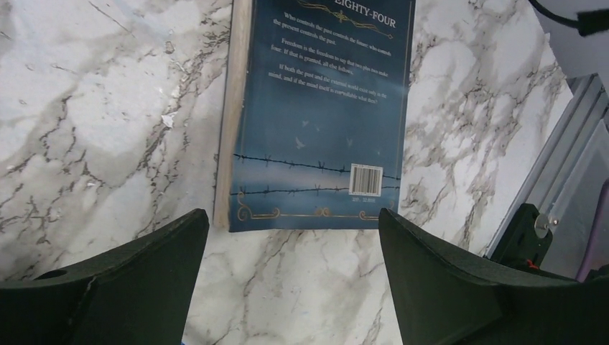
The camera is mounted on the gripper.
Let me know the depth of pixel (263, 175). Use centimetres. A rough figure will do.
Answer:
Maybe 19 centimetres.
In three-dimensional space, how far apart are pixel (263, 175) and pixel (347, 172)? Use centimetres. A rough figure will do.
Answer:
Approximately 7 centimetres.
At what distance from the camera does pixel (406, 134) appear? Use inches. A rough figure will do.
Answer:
Depth: 11 inches.
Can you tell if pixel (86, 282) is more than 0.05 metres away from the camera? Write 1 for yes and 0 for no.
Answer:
1
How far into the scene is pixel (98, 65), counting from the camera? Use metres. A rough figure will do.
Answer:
Maybe 0.17 metres.
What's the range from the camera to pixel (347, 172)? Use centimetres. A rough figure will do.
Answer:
Close to 23 centimetres.
